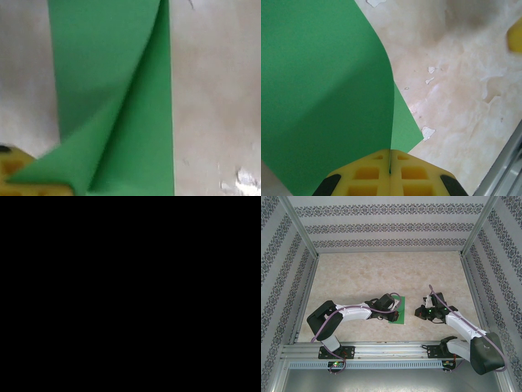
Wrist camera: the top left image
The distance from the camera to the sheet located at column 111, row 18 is 18.4 cm.
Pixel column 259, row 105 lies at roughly 12.7 cm from the camera.
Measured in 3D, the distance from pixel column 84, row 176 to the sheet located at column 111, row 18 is 8.1 cm.
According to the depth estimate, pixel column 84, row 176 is 18.7 cm from the camera.
